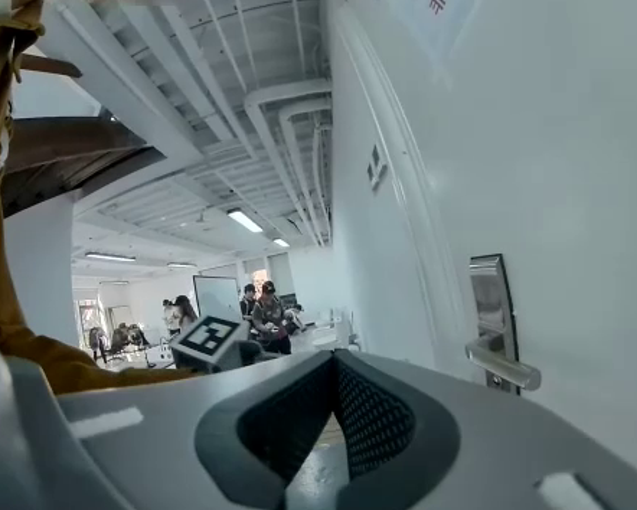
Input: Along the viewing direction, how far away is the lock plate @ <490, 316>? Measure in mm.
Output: 255 mm
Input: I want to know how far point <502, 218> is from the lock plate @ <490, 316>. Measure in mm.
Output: 143 mm
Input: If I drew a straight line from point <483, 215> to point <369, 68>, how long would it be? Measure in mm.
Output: 496 mm
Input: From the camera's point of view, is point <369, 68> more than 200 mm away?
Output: Yes
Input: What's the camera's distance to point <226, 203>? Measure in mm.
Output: 2910 mm
